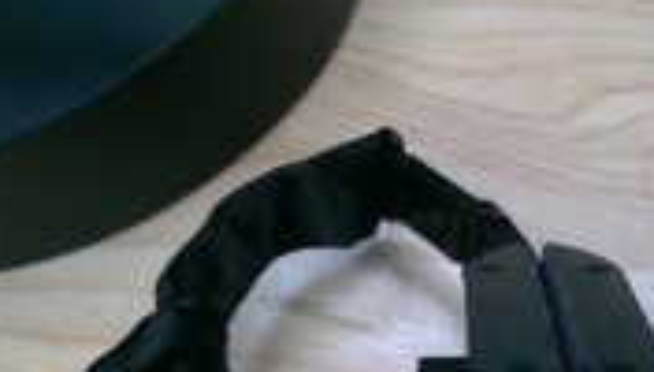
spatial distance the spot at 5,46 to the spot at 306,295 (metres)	0.10
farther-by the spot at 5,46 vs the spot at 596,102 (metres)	0.05
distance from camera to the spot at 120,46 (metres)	0.18
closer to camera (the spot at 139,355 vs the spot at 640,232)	spot at 139,355
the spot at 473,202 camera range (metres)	0.11
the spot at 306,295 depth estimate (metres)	0.14
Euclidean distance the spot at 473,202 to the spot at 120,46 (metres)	0.10
